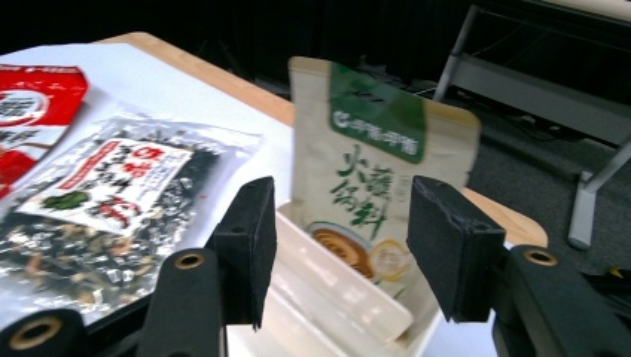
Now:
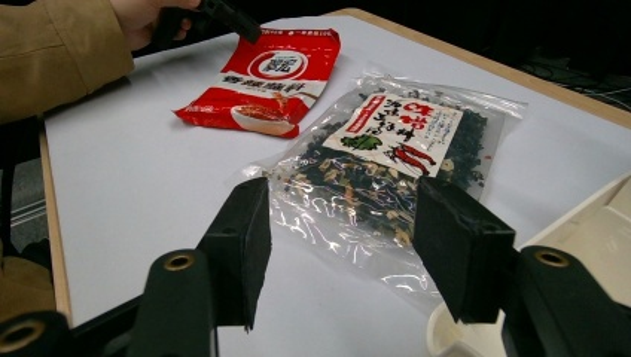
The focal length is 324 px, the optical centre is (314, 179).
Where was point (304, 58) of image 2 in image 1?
[44, 100]
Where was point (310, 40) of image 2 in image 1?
[53, 78]
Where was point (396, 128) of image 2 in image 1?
[114, 179]
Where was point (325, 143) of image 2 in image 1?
[22, 207]
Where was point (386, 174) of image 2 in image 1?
[79, 235]
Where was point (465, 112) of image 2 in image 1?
[196, 151]
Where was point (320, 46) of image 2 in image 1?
[66, 85]
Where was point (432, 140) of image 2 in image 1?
[146, 188]
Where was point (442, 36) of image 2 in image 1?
[276, 48]
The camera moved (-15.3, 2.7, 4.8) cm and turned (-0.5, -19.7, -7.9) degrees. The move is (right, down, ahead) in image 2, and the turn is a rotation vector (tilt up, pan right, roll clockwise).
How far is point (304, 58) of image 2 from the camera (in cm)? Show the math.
In image 1: (44, 100)
Lens distortion: small
Corrected for the turn = (44, 100) rotated by (0.5, 19.7, 7.9) degrees = (205, 88)
Parallax in x = 205 - 304 = -99 px
Pixels from centre = 205 - 314 = -109 px
Depth = (focal length * move right - pixels from centre * move ahead) / parallax = (324 * (-15.3) - (-109) * 4.8) / (-99) = (-4957.2 - (-523.2)) / (-99) = -4434 / (-99) = 44.8 cm
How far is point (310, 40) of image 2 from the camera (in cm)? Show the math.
In image 1: (53, 78)
Lens distortion: small
Corrected for the turn = (53, 78) rotated by (0.5, 19.7, 7.9) degrees = (214, 70)
Parallax in x = 214 - 310 = -96 px
Pixels from centre = 214 - 314 = -100 px
Depth = (focal length * move right - pixels from centre * move ahead) / parallax = (324 * (-15.3) - (-100) * 4.8) / (-96) = (-4957.2 - (-480)) / (-96) = -4477.2 / (-96) = 46.6 cm
